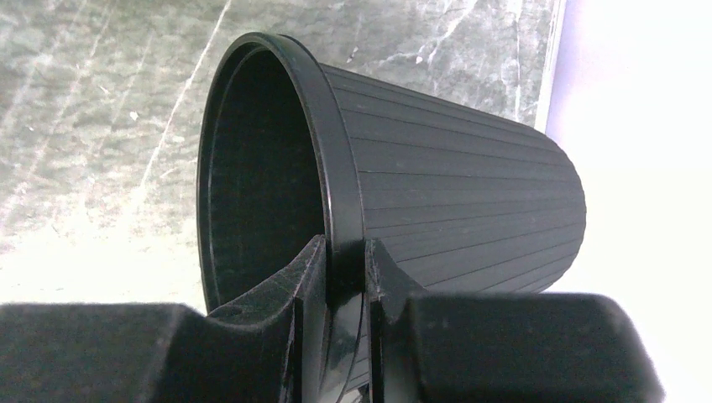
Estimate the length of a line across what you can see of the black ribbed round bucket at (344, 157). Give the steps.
True span ≈ 30.6 cm
Edge pixels: (199, 161), (573, 257)
Span in pixels = √((573 − 199)² + (257 − 161)²) = 386 px
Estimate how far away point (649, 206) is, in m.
0.417
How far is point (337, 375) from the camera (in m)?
0.142
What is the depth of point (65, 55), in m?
0.300
